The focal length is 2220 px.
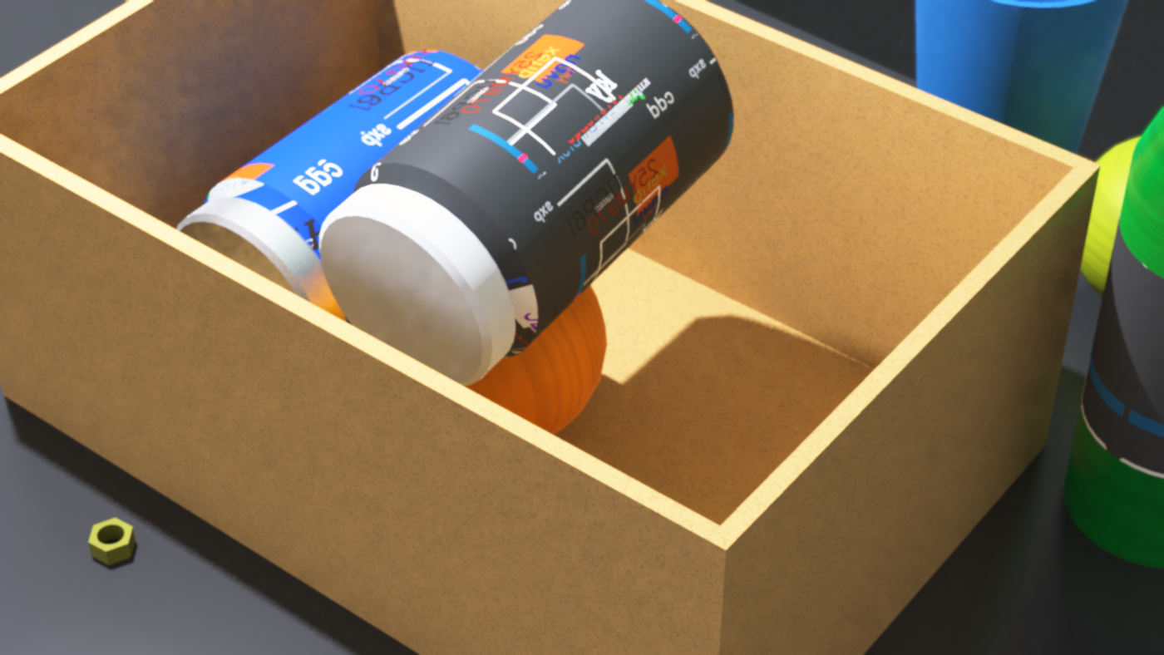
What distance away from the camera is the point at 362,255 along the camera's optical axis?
25.48 inches

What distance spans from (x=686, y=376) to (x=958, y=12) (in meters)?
0.16

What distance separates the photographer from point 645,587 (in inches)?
23.25

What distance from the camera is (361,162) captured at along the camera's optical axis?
0.75 metres

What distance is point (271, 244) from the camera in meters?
0.72

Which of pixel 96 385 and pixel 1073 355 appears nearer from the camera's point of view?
pixel 96 385

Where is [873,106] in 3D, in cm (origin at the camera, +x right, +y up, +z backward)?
(9.4, 7.1, -71.5)

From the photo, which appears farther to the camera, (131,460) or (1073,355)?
(1073,355)

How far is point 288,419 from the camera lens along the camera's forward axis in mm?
661

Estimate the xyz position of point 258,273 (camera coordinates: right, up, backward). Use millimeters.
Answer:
(-106, 18, -729)

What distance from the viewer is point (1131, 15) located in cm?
255.7

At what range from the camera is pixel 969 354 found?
0.65m

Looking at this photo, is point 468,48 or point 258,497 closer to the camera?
point 258,497

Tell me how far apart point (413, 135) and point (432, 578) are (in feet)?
0.43

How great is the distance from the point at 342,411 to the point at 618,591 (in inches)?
3.94

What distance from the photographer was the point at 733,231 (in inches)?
31.05

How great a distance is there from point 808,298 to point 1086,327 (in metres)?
0.10
